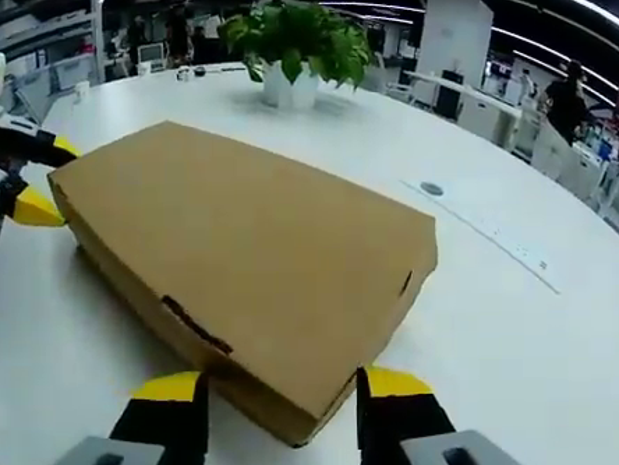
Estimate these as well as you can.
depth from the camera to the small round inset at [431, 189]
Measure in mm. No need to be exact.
approximately 435 millimeters
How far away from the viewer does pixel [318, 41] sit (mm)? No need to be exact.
approximately 554 millimeters
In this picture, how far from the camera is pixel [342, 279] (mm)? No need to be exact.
approximately 129 millimeters
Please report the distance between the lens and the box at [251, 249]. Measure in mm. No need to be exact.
approximately 138 millimeters
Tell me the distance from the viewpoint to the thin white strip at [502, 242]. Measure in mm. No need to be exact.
approximately 347 millimeters
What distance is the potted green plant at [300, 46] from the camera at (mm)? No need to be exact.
approximately 554 millimeters
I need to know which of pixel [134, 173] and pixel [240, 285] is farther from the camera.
pixel [134, 173]
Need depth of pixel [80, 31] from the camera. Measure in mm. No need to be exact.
approximately 1500 millimeters
